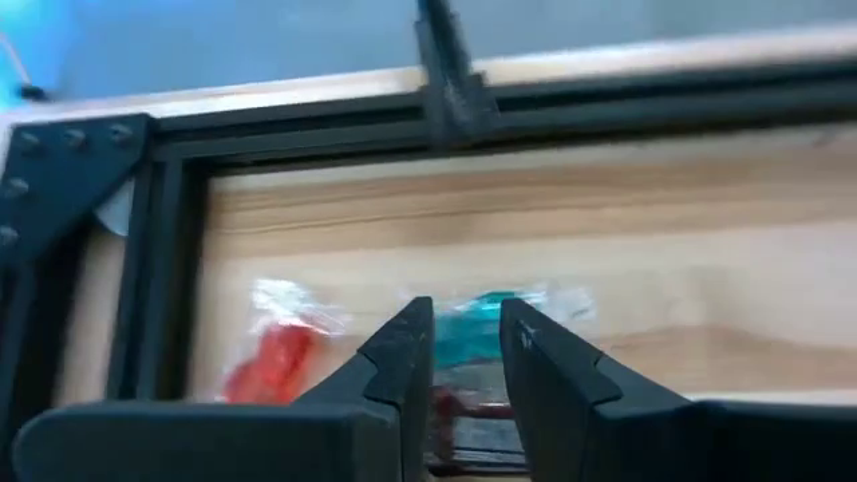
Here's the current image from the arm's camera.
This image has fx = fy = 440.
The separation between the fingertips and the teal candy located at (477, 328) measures two inches.
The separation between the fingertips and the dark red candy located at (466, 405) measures two inches.
